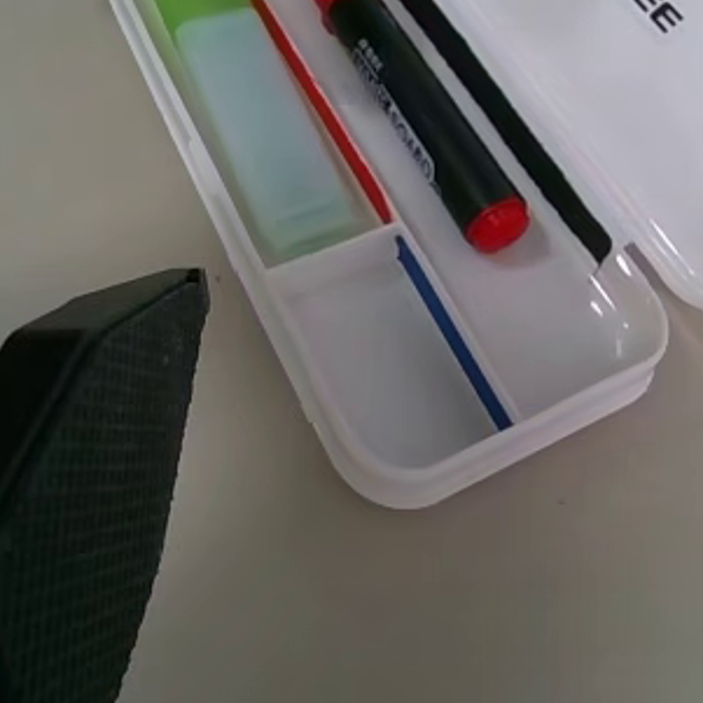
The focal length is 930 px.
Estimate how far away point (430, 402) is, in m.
0.230
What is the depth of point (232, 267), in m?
0.245
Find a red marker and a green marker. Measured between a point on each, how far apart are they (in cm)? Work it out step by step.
Red marker: at (442, 141), depth: about 25.1 cm
Green marker: at (276, 159), depth: about 26.0 cm
Gap in the image plane: about 4.7 cm
Depth gap = 26.0 - 25.1 = 0.9 cm
Distance = sqrt(gap in the image plane^2 + depth gap^2) = sqrt(4.7^2 + 0.9^2) = 4.8 cm
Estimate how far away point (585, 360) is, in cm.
23.7
